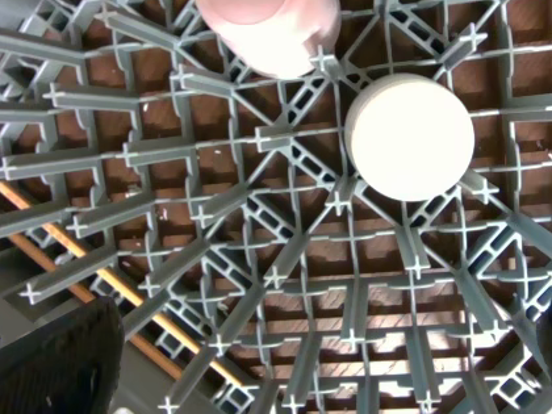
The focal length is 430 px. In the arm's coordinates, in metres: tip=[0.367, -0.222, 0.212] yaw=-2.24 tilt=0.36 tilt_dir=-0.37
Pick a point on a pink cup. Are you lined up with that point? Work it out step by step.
Pink cup: at (268, 4)
Going straight down, the gripper lands at: (359, 200)
Gap right in the picture ≈ -0.038 m
Gap up in the picture ≈ 0.103 m
Picture right, in the arm's axes = (cos(yaw), sin(yaw)) = (cos(-2.24), sin(-2.24)) = (-0.620, -0.784)
Picture up, in the arm's axes = (-sin(yaw), cos(yaw)) = (0.784, -0.620)
Move = gap right · picture right + gap up · picture up = -0.038 · (-0.620, -0.784) + 0.103 · (0.784, -0.620) = (0.104, -0.034) m
New position = tip + move = (0.367, -0.222) + (0.104, -0.034) = (0.471, -0.256) m
Distance to move = √(0.104² + (-0.034)²) = 0.109 m
Lined up (within 0.02 m)? 0.109 ≥ 0.02, so no
